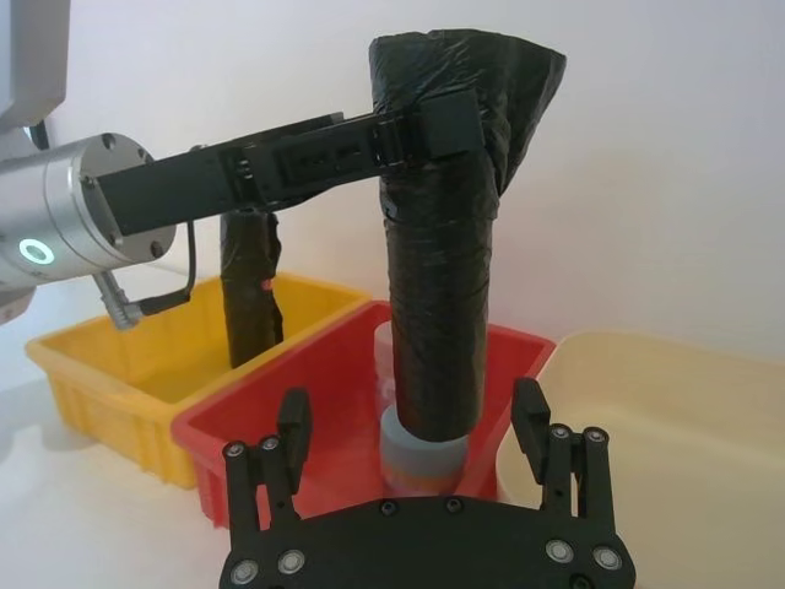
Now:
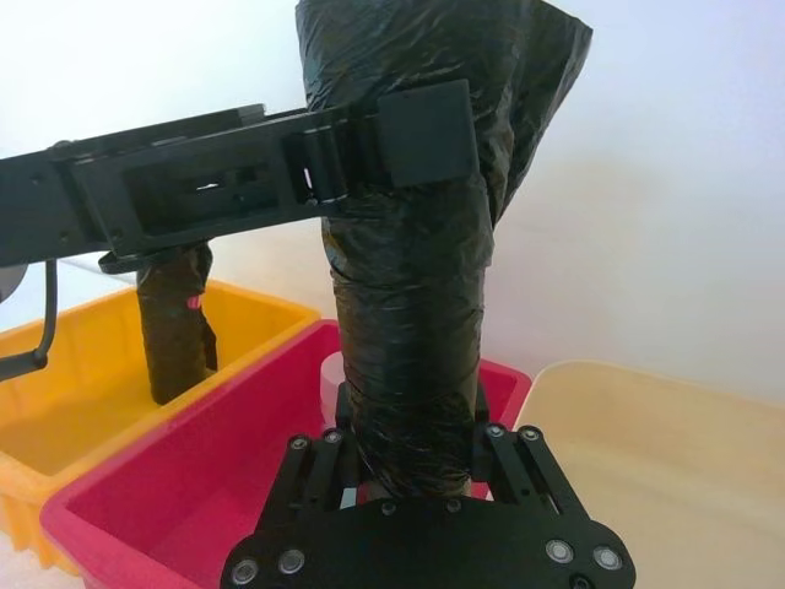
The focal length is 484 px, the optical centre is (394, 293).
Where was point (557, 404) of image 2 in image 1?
[579, 368]
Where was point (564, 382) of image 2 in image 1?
[585, 348]
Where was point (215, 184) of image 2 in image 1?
[322, 160]
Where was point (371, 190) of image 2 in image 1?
[413, 164]
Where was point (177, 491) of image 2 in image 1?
[260, 429]
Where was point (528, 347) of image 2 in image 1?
[555, 324]
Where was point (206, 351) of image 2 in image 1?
[275, 328]
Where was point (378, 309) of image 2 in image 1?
[419, 243]
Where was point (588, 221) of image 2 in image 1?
[604, 207]
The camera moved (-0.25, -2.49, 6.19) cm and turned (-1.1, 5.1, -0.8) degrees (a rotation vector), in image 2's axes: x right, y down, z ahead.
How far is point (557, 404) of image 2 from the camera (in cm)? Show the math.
Match in image 1: (579, 368)
Lens distortion: small
Without the rotation = (579, 368) rotated by (1.1, -5.1, 0.8) degrees = (530, 359)
Shift in y = 359 - 404 = -45 px
Pixels from centre = 359 - 293 = 66 px
Depth = (focal length · move down - pixels from centre · move ahead) / shift = (484 · (-2.49) - 66 · 6.19) / (-45) = (-1205.16 - 408.54) / (-45) = -1613.7 / (-45) = 35.9 cm
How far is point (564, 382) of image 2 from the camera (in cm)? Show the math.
Match in image 1: (585, 348)
Lens distortion: small
Without the rotation = (585, 348) rotated by (1.1, -5.1, 0.8) degrees = (536, 339)
Shift in y = 339 - 382 = -43 px
Pixels from centre = 339 - 293 = 46 px
Depth = (focal length · move down - pixels from centre · move ahead) / shift = (484 · (-2.49) - 46 · 6.19) / (-43) = (-1205.16 - 284.74) / (-43) = -1489.9 / (-43) = 34.6 cm
